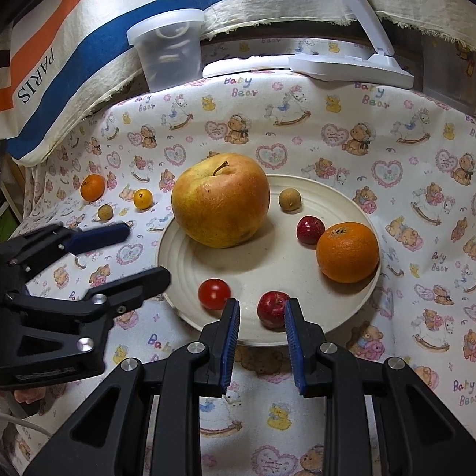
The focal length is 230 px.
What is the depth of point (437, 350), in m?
0.13
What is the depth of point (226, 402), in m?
0.12
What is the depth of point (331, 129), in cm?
19.5
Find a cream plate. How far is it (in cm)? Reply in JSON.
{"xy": [262, 264], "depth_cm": 19.1}
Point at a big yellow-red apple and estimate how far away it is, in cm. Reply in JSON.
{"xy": [222, 200], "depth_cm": 15.4}
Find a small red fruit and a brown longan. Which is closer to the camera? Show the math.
Small red fruit: pixel (310, 229), depth ≈ 19.4 cm
Brown longan: pixel (290, 200), depth ≈ 22.7 cm
Comparison: 19.4 < 22.7
Closer: small red fruit
